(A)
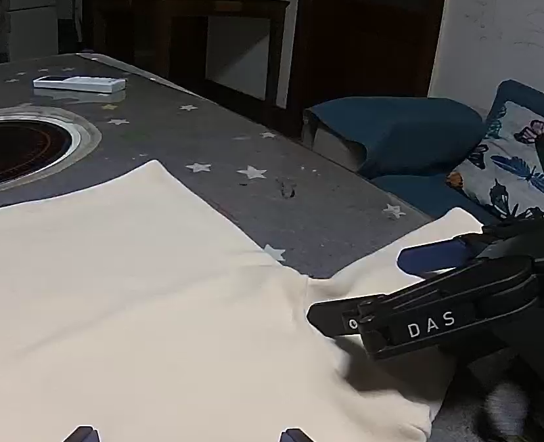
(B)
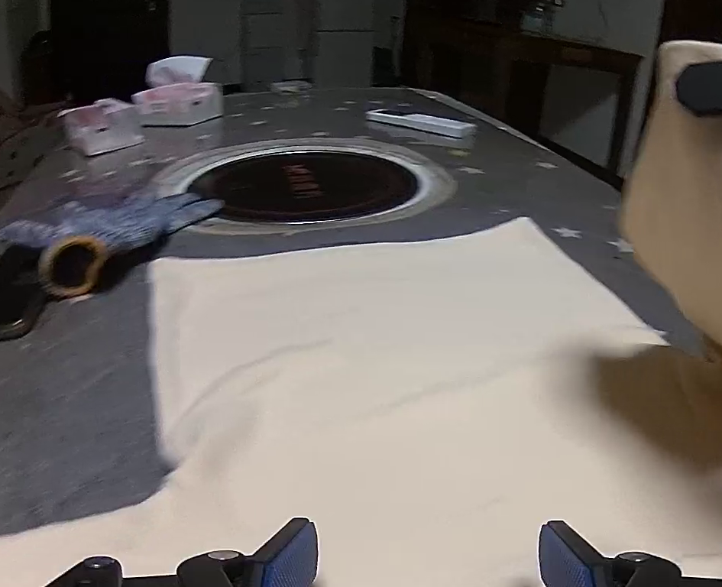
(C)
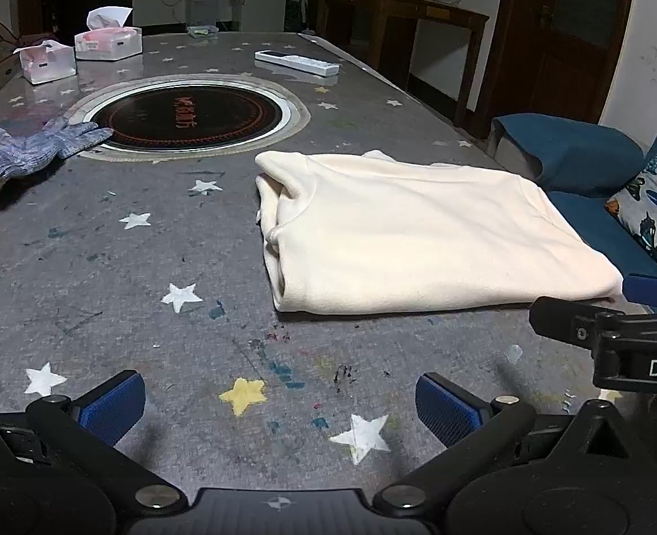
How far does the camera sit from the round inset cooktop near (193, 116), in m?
About 0.467 metres from the camera.
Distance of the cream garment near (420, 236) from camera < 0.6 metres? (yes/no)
yes
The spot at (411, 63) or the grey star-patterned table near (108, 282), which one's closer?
The grey star-patterned table near (108, 282) is the nearer one.
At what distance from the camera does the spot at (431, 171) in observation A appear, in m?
It's roughly 1.505 metres from the lens.
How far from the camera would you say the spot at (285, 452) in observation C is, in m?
Roughly 0.175 metres from the viewpoint.
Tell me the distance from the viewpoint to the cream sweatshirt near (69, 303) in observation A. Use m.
I'd say 0.255 metres.
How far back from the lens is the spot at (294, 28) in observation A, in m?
The camera is 2.553 metres from the spot at (294, 28) in observation A.
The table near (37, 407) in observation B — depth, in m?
0.262 metres.
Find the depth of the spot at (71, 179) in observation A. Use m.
Roughly 0.418 metres from the viewpoint.
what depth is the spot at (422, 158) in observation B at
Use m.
Looks like 0.652 metres.
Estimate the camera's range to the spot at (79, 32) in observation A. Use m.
The depth is 4.311 metres.
